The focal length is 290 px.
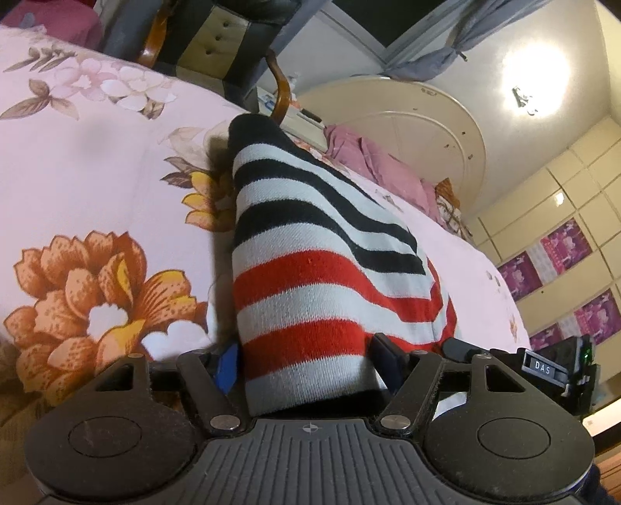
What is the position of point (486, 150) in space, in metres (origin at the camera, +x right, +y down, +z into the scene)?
(1.360, -0.930, 1.837)

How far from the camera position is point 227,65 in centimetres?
88.5

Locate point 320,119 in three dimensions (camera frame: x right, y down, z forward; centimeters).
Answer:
(4.8, -82.4, 145.5)

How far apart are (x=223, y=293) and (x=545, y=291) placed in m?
2.921

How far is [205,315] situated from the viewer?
5.49 inches

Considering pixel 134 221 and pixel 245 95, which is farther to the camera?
pixel 245 95

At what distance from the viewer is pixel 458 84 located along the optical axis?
1.327 m

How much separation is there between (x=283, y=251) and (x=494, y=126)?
226.3 cm

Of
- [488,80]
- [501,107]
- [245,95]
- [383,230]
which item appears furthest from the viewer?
[501,107]

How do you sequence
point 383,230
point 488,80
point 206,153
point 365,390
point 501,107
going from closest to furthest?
point 365,390 → point 206,153 → point 383,230 → point 488,80 → point 501,107

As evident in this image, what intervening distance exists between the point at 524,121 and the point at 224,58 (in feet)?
7.017

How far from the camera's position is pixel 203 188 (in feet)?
0.579

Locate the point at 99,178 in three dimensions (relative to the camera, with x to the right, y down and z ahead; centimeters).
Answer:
(-11.7, -5.0, 12.3)

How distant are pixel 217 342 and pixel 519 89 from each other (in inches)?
90.06

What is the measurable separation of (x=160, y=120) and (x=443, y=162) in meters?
2.135

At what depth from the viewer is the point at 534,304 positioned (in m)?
2.124

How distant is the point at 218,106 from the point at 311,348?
22.2cm

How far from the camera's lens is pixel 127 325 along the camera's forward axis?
10.9cm

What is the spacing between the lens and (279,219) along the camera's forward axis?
0.132m

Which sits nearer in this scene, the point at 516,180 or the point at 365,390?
the point at 365,390

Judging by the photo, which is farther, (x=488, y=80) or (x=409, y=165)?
(x=409, y=165)

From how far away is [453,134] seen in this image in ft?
5.422

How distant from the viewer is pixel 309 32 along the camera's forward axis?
3.464 ft
